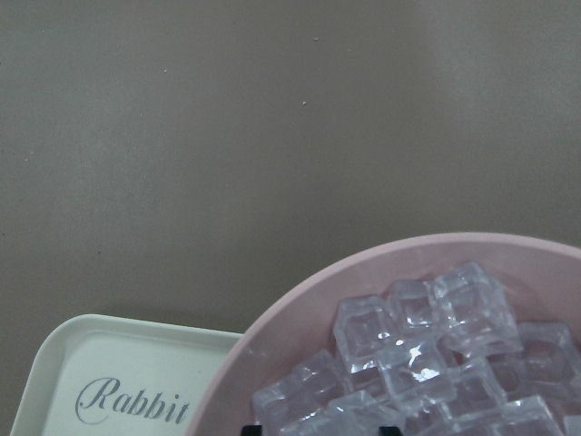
Give the depth of the bigger pink bowl at (x=319, y=290) relative to the camera. I need it in cm.

approx. 15.6 centimeters

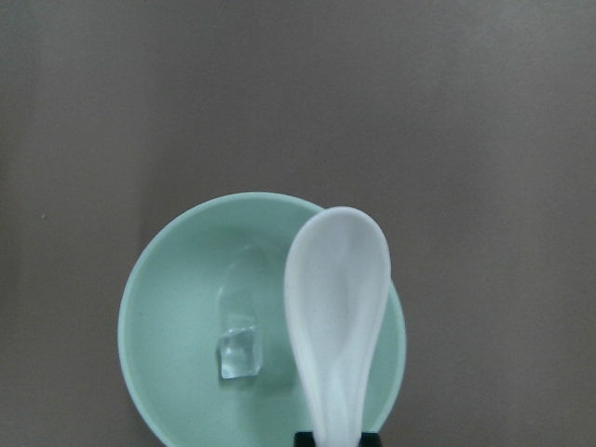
Give the depth of the spoon at (x=335, y=306) relative to the camera. I need it in cm.

approx. 15.8 centimeters

